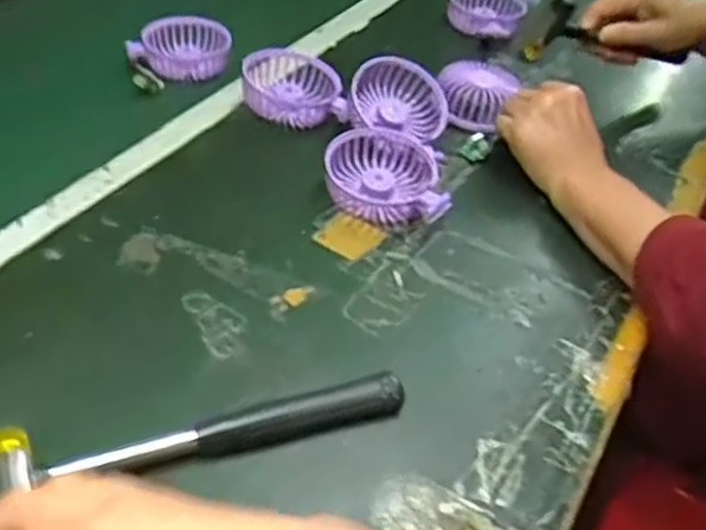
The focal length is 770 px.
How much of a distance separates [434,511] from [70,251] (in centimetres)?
30.7

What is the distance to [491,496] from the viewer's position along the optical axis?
1.487 ft

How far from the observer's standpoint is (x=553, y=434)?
19.43 inches

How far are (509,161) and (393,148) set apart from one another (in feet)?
0.381

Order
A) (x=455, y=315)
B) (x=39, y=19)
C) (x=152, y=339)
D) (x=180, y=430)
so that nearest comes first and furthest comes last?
(x=180, y=430), (x=152, y=339), (x=455, y=315), (x=39, y=19)

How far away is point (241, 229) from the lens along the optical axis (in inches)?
23.32

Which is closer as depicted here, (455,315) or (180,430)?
(180,430)

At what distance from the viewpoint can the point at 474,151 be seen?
711mm

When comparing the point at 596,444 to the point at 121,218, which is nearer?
the point at 596,444

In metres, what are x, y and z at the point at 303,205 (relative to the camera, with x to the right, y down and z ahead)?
(-0.040, -0.048, 0.625)

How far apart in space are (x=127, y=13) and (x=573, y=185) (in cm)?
68.0

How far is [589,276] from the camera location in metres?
0.622

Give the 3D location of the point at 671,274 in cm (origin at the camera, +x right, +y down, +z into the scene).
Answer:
(22.1, 0.7, 54.0)

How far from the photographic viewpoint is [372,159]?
652mm

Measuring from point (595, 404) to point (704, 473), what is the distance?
255mm

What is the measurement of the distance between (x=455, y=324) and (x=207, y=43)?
1.418 ft

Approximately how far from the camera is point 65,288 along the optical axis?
0.516 m

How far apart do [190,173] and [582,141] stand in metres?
0.330

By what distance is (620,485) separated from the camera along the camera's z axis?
0.842 m

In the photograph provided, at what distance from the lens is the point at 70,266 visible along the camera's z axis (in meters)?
0.532

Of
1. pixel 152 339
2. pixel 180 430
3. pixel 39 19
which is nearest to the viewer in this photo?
pixel 180 430

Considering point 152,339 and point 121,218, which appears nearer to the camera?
point 152,339

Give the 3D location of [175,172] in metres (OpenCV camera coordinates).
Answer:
(-0.145, -0.076, 0.628)
